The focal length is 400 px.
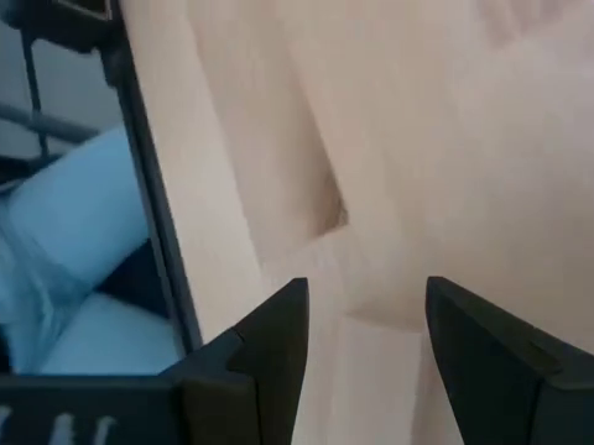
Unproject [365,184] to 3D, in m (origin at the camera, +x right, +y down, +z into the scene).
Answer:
(0.025, -0.014, 0.143)

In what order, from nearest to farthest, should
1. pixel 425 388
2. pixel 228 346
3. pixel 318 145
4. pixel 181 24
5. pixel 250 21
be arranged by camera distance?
pixel 228 346, pixel 425 388, pixel 318 145, pixel 250 21, pixel 181 24

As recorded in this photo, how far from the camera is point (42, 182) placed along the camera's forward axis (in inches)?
23.29

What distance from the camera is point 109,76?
0.761ft

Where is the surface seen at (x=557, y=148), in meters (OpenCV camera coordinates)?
(0.074, -0.021, 0.108)

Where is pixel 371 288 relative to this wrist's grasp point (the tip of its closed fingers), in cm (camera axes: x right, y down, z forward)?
(0.8, 0.4, 3.2)

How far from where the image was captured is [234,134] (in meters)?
0.180

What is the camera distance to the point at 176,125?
0.203m

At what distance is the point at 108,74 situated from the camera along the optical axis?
0.232 metres

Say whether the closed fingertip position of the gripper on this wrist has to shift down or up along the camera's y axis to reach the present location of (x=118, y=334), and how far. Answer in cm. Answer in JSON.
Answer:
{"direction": "down", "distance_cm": 13.4}

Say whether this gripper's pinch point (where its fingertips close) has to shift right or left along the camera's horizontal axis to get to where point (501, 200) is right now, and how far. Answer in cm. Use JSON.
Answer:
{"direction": "right", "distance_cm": 4.4}

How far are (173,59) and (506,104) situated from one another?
16.1 cm

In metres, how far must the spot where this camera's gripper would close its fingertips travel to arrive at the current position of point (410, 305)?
0.032

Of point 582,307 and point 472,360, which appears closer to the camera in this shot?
point 472,360

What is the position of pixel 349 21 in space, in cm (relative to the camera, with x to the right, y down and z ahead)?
(2.0, -7.5, 14.9)

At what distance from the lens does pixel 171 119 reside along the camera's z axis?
0.205 metres

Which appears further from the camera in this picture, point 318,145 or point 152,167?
point 152,167

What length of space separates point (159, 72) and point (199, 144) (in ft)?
0.169

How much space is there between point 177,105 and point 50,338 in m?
0.493

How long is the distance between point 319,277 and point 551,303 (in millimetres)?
77

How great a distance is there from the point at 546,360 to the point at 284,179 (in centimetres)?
12.1

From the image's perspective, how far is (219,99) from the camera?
186mm

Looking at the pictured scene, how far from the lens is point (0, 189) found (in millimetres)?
611

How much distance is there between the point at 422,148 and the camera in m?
0.131

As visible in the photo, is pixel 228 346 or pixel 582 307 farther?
pixel 582 307

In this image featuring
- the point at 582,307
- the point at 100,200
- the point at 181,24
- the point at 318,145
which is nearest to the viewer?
the point at 582,307

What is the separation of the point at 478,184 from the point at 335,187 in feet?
0.167
